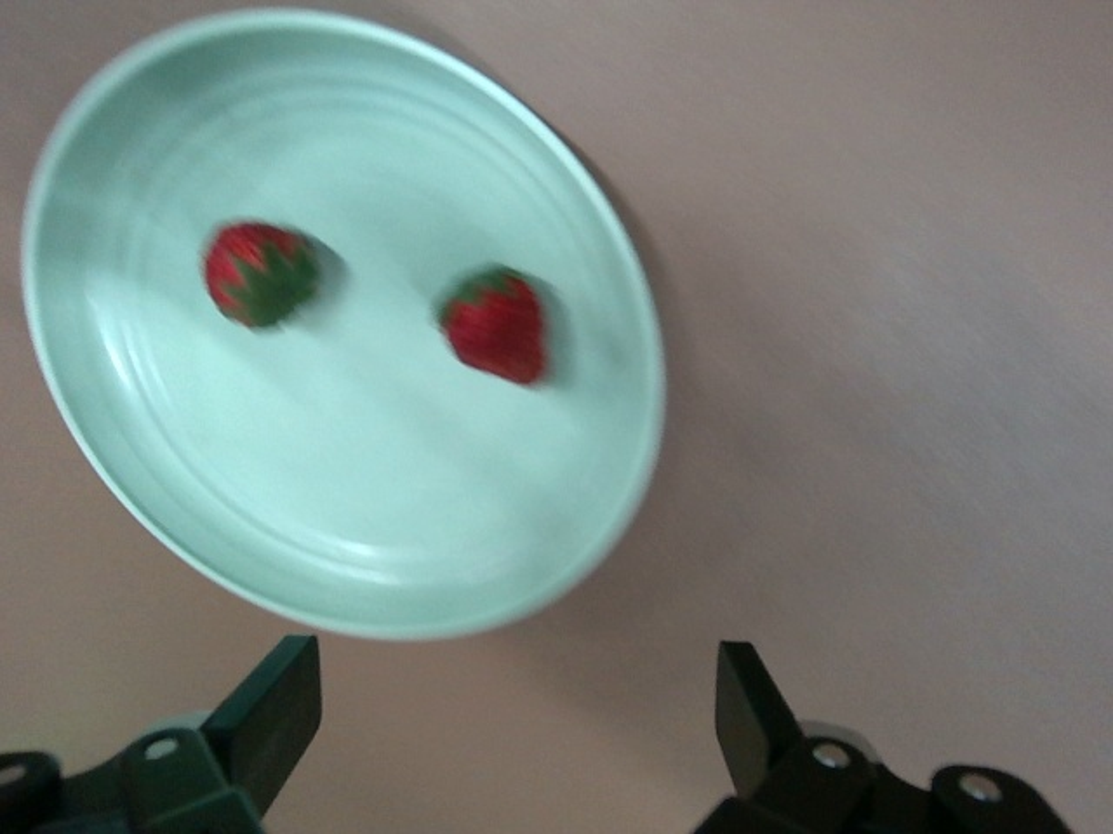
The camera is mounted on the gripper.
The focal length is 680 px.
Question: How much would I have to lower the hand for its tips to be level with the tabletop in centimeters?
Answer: I'd estimate 9.0 centimetres.

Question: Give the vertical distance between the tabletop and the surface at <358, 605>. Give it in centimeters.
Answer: Its height is 2.2 centimetres.

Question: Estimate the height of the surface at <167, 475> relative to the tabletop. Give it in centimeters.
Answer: It's 1.6 centimetres up.

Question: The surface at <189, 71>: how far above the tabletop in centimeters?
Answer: It's 2.0 centimetres up.

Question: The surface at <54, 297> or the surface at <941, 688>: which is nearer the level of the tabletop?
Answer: The surface at <941, 688> is lower.

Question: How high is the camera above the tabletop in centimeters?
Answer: It's 20.8 centimetres up.

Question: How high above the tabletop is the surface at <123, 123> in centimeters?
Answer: Its height is 2.0 centimetres.

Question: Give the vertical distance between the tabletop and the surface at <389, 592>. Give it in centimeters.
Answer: It's 1.7 centimetres up.

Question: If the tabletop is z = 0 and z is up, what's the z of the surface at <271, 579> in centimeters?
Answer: It's 2.1 centimetres up.

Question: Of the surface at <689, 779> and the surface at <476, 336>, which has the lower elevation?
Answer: It's the surface at <689, 779>.

